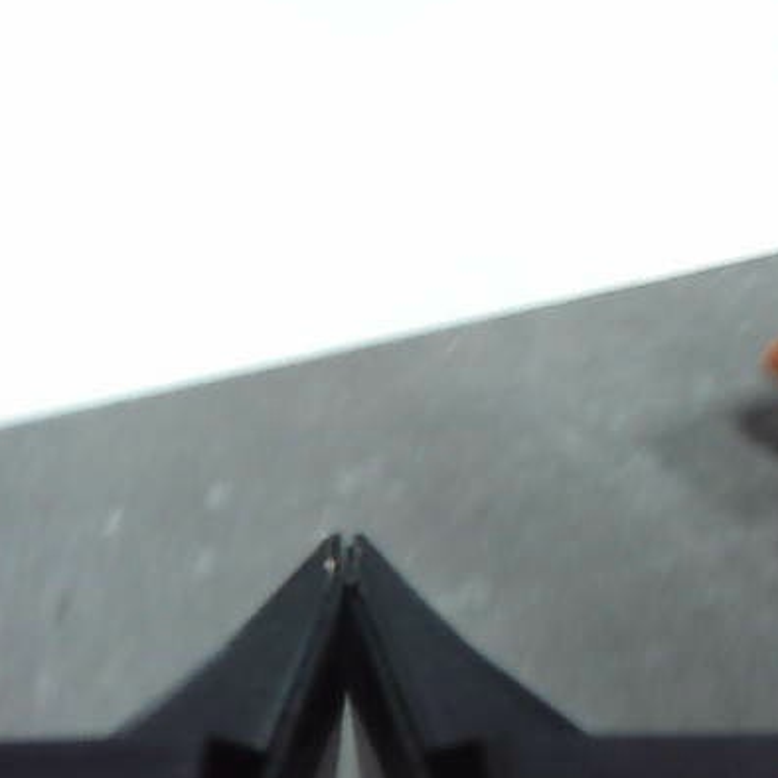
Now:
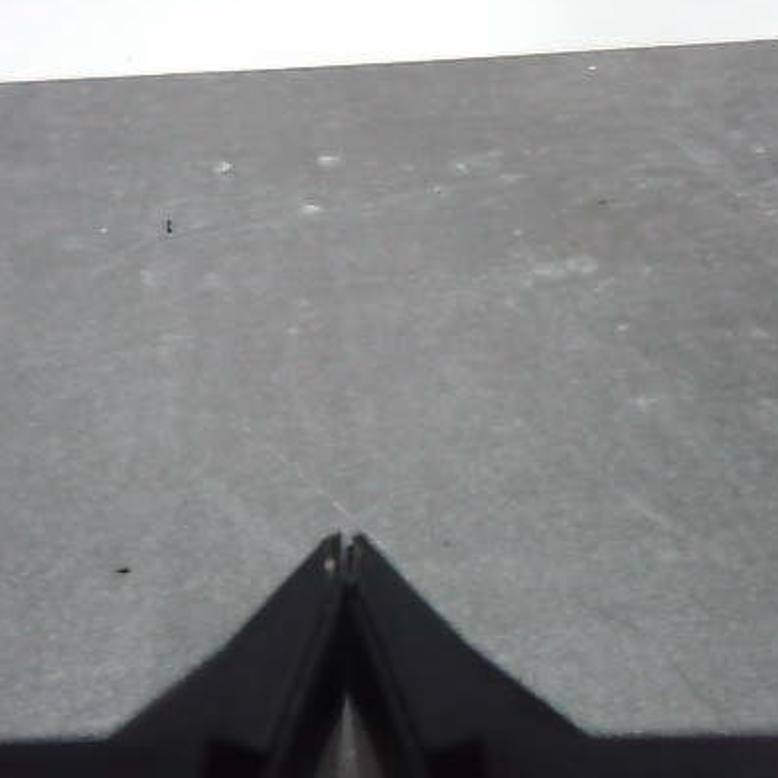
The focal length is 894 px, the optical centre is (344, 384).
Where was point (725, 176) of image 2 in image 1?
[592, 459]
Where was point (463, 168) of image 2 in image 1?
[349, 485]
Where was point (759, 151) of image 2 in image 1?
[617, 423]
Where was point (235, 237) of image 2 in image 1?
[133, 613]
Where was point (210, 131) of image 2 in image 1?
[100, 475]
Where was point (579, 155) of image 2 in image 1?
[456, 452]
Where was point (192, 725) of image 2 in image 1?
on the gripper
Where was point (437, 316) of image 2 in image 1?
hidden
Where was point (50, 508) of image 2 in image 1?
out of view
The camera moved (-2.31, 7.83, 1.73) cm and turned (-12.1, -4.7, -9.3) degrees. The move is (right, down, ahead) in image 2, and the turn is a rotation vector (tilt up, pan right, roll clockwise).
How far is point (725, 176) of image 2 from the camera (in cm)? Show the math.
In image 1: (592, 459)
Lens distortion: small
Corrected for the turn = (592, 459) rotated by (12.1, 4.7, 9.3) degrees = (672, 316)
Parallax in y = 316 - 176 = 140 px
Pixels from centre = 316 - 384 = -68 px
Depth = (focal length * move down - pixels from centre * move ahead) / parallax = (894 * 7.83 - (-68) * 1.73) / 140 = (7000.02 - (-117.64)) / 140 = 7117.66 / 140 = 50.8 cm
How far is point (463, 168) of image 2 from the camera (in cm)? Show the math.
In image 1: (349, 485)
Lens distortion: small
Corrected for the turn = (349, 485) rotated by (12.1, 4.7, 9.3) degrees = (421, 302)
Parallax in y = 302 - 168 = 134 px
Pixels from centre = 302 - 384 = -82 px
Depth = (focal length * move down - pixels from centre * move ahead) / parallax = (894 * 7.83 - (-82) * 1.73) / 134 = (7000.02 - (-141.86)) / 134 = 7141.88 / 134 = 53.3 cm
